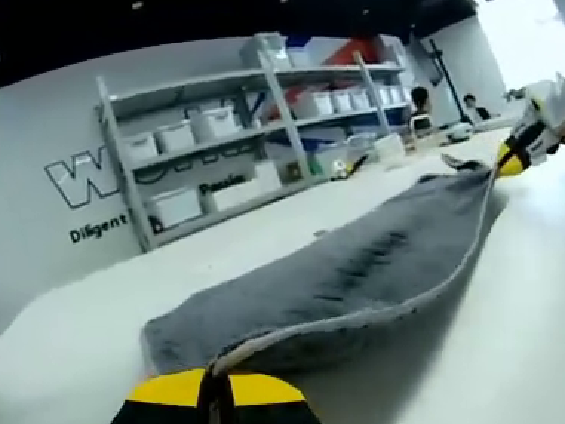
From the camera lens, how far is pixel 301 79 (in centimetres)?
341.8

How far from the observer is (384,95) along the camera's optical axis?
3.87 m

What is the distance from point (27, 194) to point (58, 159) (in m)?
0.42

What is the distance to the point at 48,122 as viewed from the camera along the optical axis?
2140mm

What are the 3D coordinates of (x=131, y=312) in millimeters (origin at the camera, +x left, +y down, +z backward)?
(226, 153, -423)

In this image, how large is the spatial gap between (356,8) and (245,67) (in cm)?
198.3

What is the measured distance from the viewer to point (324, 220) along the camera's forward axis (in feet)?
2.24

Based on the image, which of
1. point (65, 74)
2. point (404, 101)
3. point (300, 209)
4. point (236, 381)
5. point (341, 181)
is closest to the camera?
point (236, 381)

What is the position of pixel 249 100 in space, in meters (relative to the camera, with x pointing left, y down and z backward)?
(0.321, -1.239, -3.334)

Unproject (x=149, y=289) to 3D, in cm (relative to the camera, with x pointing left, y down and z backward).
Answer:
(23.9, 14.2, -52.3)

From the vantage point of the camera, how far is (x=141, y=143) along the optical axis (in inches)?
87.00

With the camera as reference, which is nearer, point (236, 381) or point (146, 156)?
point (236, 381)

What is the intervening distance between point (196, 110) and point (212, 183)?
0.77 metres

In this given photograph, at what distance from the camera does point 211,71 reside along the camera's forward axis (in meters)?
3.10

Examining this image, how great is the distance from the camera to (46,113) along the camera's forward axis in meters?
2.13

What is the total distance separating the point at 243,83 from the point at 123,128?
1252 millimetres

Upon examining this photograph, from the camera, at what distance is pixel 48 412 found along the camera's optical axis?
0.583ft

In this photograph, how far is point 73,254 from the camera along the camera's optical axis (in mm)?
2213

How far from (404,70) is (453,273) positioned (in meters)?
5.10

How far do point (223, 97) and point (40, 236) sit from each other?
2.28 meters

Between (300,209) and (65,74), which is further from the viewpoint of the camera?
(65,74)

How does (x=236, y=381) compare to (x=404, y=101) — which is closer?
(x=236, y=381)

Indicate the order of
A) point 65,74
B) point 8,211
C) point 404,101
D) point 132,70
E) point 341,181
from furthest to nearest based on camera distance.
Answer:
point 404,101 > point 132,70 > point 65,74 > point 8,211 > point 341,181
